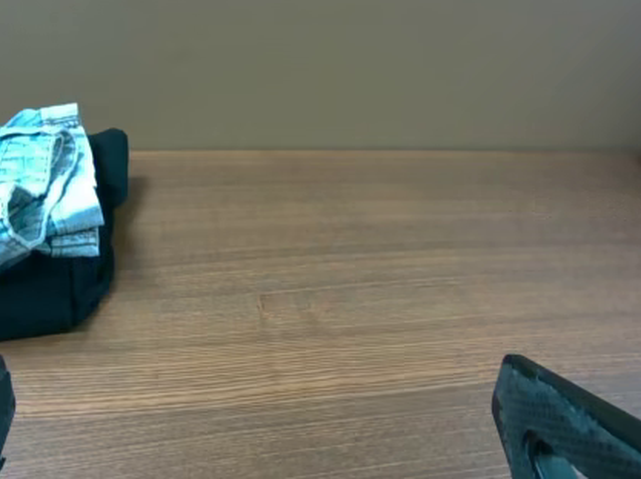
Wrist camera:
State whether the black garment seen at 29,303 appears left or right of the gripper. left
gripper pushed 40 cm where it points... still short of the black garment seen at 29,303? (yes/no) no
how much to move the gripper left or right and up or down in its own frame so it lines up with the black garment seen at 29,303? 14.5 cm left; 12.5 cm down
